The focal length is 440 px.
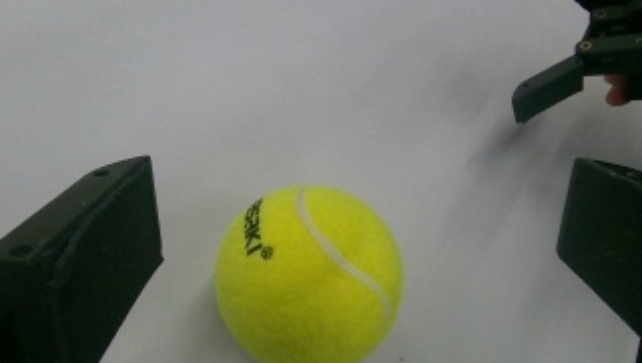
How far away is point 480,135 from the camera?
27.2 cm

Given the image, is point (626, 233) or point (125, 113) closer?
point (626, 233)

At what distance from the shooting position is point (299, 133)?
0.225 meters

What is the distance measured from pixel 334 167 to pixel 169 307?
10.2 centimetres

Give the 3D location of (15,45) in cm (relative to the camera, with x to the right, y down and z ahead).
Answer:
(-13.8, -6.1, 19.0)

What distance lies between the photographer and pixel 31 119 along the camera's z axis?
180 mm

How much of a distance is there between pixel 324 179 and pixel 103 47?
12.5 centimetres

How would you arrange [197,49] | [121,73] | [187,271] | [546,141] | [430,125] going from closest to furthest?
[187,271] → [121,73] → [197,49] → [430,125] → [546,141]

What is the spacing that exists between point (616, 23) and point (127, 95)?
25.3 cm

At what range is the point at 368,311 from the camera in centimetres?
13.2

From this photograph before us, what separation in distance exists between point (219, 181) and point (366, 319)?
98 mm

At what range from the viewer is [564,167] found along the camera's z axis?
0.940 ft

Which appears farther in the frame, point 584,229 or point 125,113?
point 125,113

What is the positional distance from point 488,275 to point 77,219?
209 millimetres

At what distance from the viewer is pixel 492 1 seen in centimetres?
33.7

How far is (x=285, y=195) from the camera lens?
148 mm

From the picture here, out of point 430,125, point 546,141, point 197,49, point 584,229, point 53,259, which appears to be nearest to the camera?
point 53,259

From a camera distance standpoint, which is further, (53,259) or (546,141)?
(546,141)

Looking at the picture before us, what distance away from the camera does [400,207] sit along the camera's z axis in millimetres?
228

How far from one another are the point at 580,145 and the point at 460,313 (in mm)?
168

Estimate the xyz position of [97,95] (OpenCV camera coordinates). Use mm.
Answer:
(-102, -39, 194)

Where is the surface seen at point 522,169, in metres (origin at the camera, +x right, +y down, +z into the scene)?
(0.125, -0.008, 0.272)

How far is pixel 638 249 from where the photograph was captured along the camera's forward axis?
78 millimetres
